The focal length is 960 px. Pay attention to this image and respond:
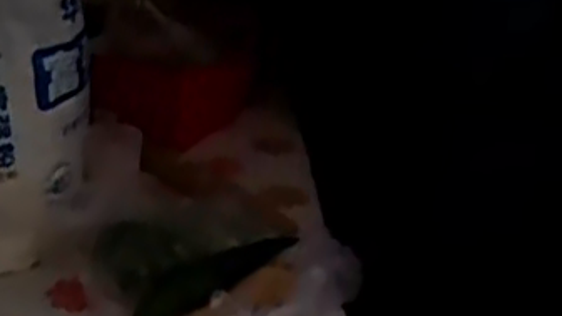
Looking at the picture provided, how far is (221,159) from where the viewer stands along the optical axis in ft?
3.32

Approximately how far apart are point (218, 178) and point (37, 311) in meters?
0.25

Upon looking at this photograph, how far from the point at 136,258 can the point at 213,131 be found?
0.29 metres

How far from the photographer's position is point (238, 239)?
0.89 metres

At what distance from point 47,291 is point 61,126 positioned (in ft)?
0.48

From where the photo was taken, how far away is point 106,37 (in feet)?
3.26

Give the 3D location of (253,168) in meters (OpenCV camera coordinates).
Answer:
(-0.029, 0.011, 1.016)

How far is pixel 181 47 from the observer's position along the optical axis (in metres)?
1.00

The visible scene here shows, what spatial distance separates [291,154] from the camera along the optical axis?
1.07 meters

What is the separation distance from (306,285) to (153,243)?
0.14m

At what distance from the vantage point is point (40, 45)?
2.640 ft

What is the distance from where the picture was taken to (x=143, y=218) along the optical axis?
2.775ft

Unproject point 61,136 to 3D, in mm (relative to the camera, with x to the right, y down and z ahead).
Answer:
(-198, -19, 847)

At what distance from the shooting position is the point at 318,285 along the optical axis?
0.82 metres

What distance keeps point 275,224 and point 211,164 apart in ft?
0.37

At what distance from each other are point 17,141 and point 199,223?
188 millimetres

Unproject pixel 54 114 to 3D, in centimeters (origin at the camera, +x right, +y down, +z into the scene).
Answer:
(-20.0, -3.8, 83.0)

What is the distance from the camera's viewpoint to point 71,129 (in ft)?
2.80
